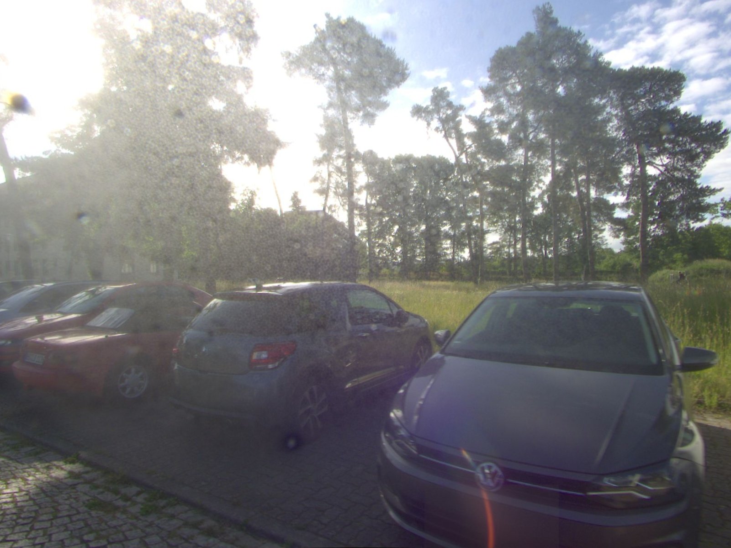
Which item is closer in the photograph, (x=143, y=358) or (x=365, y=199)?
(x=143, y=358)

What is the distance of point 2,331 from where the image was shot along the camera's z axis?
21.7 ft

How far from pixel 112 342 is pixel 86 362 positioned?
13.5 inches

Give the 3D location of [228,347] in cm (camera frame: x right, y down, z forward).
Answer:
(-123, 64, 401)

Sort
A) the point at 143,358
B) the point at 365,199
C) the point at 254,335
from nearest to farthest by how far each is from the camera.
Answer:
1. the point at 254,335
2. the point at 143,358
3. the point at 365,199

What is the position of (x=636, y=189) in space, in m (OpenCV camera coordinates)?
(22.37, -6.73, 37.58)

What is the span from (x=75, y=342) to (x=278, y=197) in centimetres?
4164

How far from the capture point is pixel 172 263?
30.0m

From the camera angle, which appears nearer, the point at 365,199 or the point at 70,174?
the point at 70,174

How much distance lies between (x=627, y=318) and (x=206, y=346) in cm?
366

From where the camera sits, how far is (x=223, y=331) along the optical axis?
4.09m

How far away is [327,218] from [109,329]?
180 feet

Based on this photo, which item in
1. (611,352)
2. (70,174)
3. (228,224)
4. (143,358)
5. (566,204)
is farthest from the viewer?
(566,204)

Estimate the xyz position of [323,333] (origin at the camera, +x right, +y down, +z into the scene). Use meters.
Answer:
(-0.41, 0.56, 4.38)

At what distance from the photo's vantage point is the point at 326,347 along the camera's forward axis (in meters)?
4.39

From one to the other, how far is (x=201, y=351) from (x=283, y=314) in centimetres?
85

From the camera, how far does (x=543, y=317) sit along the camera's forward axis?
420cm

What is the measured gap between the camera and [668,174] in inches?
1541

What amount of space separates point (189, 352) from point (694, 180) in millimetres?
46012

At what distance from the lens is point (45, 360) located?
508 centimetres

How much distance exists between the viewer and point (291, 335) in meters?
4.12

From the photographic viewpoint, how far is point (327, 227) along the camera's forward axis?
60.1 meters

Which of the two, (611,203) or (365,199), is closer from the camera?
(611,203)
